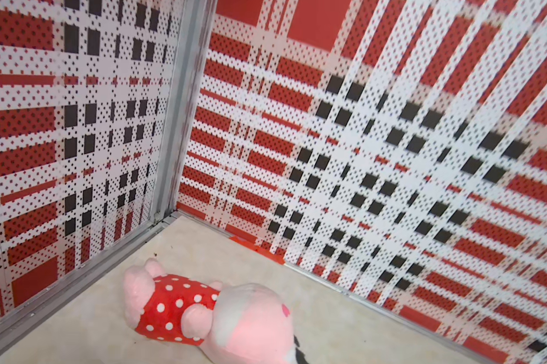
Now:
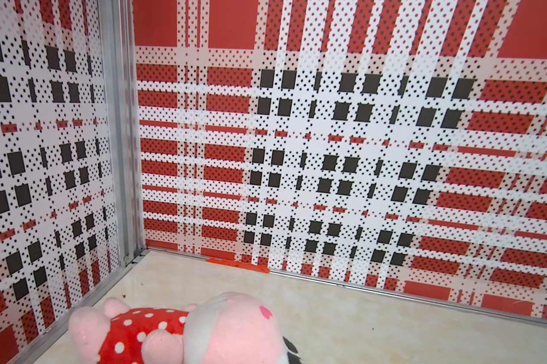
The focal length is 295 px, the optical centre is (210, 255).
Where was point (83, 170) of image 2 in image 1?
[140, 127]
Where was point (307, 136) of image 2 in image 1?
[355, 150]
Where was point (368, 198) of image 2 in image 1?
[394, 224]
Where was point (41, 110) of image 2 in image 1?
[120, 66]
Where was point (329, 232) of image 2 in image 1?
[349, 243]
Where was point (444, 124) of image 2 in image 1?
[486, 177]
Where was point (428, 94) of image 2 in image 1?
[481, 145]
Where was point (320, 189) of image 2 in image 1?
[352, 203]
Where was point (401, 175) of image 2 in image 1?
[431, 211]
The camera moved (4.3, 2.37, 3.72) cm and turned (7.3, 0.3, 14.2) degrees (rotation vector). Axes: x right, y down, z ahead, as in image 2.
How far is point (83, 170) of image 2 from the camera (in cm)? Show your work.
Same point in image 1: (140, 127)
Lens distortion: small, but non-square pixels can throw off triangulation
Depth by eye ≈ 43.6 cm
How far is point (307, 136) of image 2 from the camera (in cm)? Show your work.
Same point in image 1: (355, 150)
Lens distortion: small, but non-square pixels can throw off triangulation
Depth by eye ≈ 44.8 cm
